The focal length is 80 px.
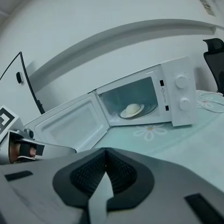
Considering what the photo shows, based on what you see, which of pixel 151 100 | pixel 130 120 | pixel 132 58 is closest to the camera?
pixel 130 120

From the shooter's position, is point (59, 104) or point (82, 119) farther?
point (59, 104)

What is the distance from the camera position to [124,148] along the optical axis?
33.3cm

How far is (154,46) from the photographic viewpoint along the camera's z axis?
66.9 cm

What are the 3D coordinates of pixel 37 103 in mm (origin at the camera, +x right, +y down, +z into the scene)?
(-697, -74, 611)

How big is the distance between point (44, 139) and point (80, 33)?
0.846 meters

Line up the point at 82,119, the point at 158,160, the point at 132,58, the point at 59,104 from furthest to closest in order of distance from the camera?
the point at 59,104 → the point at 132,58 → the point at 82,119 → the point at 158,160

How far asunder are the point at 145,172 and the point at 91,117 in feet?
1.281

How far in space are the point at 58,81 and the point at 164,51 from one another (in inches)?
47.58

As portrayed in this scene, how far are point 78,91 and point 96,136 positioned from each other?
59.1cm

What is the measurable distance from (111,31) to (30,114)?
106.8 centimetres

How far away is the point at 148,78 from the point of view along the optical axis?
0.312 m

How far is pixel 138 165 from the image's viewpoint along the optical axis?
0.068 meters

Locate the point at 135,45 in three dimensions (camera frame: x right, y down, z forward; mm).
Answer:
(247, -655, 674)

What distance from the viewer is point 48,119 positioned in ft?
0.837

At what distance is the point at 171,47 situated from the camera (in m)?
0.658

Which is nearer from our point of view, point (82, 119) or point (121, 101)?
point (82, 119)

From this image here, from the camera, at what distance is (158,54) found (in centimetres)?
69.5

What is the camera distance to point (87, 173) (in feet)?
0.235

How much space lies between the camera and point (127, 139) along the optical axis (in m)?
0.375

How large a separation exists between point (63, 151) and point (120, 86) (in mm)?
317

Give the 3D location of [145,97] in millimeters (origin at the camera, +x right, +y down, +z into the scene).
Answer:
(236, -100, 564)

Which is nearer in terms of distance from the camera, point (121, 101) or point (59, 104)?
point (121, 101)
